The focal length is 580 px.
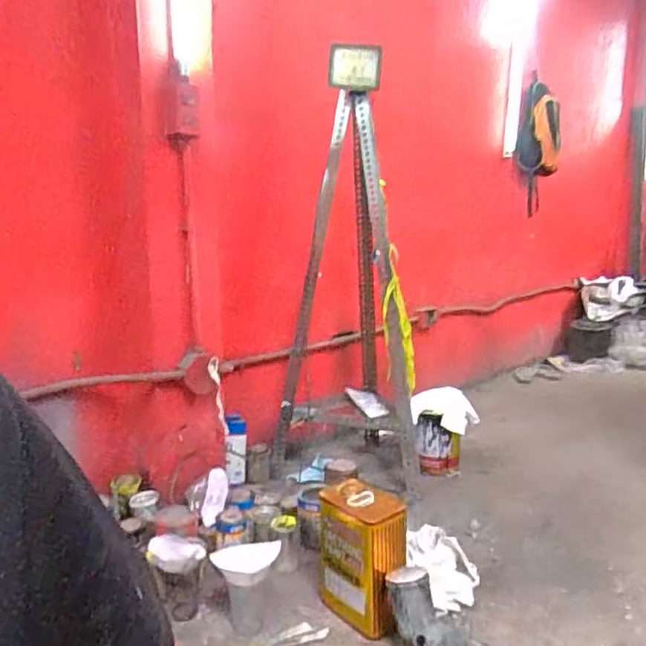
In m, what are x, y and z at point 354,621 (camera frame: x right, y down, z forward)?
(0.062, 0.582, 1.126)

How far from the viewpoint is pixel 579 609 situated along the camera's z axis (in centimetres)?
115.4

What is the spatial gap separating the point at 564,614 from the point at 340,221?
121.6 centimetres

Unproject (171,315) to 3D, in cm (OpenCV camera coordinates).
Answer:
(-38.6, -1.8, 147.3)

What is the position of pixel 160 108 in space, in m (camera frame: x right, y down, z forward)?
(-0.361, -0.478, 1.283)

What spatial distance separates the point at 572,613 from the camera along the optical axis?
3.745 ft

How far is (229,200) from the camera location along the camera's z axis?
6.541 ft

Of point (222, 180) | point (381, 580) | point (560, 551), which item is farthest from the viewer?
point (222, 180)

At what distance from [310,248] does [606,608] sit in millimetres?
1298

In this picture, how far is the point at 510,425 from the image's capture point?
236.5 centimetres

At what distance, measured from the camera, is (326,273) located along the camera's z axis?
1979mm

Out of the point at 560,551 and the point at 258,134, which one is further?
the point at 258,134

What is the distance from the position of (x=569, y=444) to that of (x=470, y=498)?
605 mm

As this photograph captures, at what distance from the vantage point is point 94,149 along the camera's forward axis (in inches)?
49.79

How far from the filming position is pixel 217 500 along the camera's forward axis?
1423 millimetres

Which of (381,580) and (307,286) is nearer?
(381,580)

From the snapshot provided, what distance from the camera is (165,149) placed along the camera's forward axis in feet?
4.413

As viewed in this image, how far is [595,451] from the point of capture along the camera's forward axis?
1.985 meters

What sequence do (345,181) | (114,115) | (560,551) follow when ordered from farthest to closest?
(345,181) > (560,551) > (114,115)

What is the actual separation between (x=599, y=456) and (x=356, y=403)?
2.793 ft

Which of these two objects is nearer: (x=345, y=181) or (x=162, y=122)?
(x=162, y=122)

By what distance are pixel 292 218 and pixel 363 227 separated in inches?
10.03

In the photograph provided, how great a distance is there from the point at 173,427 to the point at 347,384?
0.761 meters
